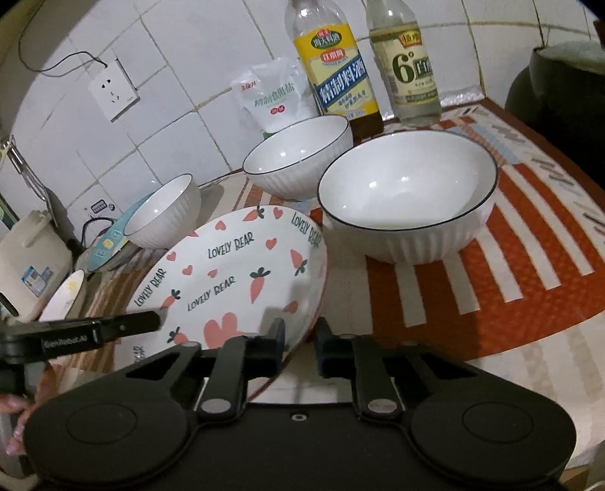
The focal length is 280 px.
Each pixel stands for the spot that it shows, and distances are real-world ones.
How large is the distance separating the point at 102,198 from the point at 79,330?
0.531m

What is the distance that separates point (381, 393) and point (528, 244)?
17.3 cm

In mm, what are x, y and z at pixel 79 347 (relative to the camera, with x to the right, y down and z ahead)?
(-147, 58, 141)

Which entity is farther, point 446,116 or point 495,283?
point 446,116

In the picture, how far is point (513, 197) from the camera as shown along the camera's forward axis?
0.597 feet

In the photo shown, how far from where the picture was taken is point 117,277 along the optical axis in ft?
1.249

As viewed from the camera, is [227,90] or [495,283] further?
[227,90]

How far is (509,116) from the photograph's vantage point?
26.4 centimetres

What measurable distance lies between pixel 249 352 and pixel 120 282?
14.53 inches

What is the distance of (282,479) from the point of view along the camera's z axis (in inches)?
1.49

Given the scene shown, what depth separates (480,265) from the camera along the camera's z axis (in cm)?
15.9

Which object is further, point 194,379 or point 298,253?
point 298,253

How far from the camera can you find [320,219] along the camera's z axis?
0.847 ft

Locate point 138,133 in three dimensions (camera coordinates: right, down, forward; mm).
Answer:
(-294, -238, 421)

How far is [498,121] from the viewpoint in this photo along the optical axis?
266mm

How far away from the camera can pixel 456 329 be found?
139 millimetres

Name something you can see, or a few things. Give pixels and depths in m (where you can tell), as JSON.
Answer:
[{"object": "blue egg plate", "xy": [110, 242], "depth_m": 0.476}, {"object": "cream appliance", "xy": [27, 261]}, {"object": "white plate", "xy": [64, 295], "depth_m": 0.426}]

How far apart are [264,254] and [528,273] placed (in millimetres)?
208
